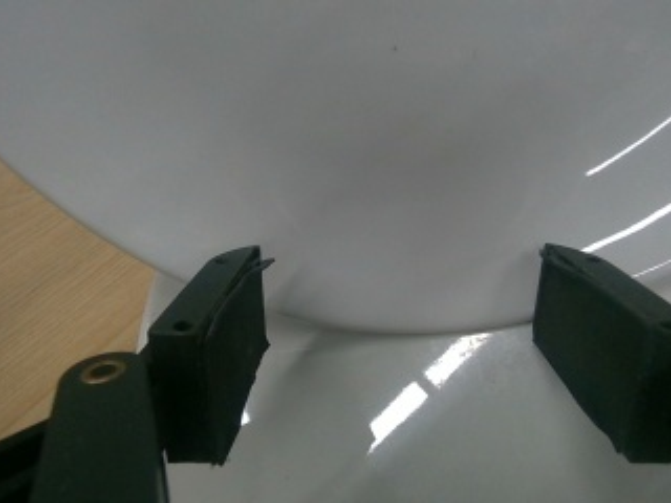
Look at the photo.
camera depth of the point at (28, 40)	3.8 inches
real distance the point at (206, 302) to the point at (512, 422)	3.0 inches
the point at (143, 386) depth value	2.4 inches
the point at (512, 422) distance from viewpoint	4.1 inches
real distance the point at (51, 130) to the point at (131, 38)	1.0 inches
